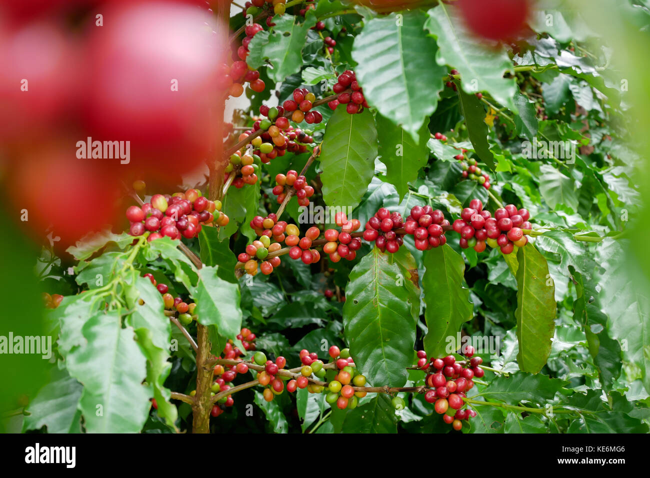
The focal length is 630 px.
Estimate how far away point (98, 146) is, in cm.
40.5
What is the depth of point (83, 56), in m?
0.382
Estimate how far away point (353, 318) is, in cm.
63.8
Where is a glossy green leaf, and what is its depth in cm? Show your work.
Pixel: (379, 319)
Edge pixels: (374, 248), (386, 383)
Size in the image = sqrt((386 - 374)^2 + (383 - 248)^2) = 136 px
Actual size: about 13.7 cm
Depth = focal length * actual size / size in the image = 630 * 13.7 / 136 = 63.5 cm
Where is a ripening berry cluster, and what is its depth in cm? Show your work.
Pixel: (174, 215)
Edge pixels: (130, 220), (225, 214)
Size in the image = sqrt((225 - 130)^2 + (220 - 214)^2) = 95 px
Actual size: about 8.1 cm
Depth = focal length * actual size / size in the image = 630 * 8.1 / 95 = 53.7 cm
